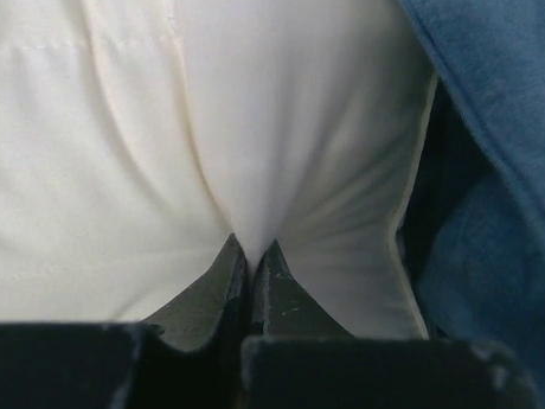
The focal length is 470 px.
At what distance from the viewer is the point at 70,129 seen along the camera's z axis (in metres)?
0.13

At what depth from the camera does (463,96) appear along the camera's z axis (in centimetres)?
11.4

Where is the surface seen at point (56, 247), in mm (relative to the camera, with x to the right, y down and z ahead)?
(-65, 13, 139)

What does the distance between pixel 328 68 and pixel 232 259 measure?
5.9cm

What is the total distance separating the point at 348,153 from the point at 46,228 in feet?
0.30

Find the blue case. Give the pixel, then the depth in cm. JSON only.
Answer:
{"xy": [538, 140], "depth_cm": 11.2}

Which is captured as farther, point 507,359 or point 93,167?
point 93,167

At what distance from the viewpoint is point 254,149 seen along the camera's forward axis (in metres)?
0.13

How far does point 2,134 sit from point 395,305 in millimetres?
131

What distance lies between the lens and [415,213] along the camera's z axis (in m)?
0.15

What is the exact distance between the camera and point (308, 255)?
15.1 centimetres

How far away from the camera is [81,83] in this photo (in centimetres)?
12.7

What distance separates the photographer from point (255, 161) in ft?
0.44

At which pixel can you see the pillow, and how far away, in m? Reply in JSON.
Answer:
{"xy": [135, 82], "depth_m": 0.127}

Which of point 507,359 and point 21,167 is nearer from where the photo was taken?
point 507,359

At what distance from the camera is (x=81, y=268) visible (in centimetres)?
14.3

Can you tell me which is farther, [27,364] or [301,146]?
[301,146]

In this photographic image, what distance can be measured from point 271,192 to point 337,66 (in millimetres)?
41

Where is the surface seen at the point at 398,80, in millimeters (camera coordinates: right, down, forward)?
(37, -37, 136)
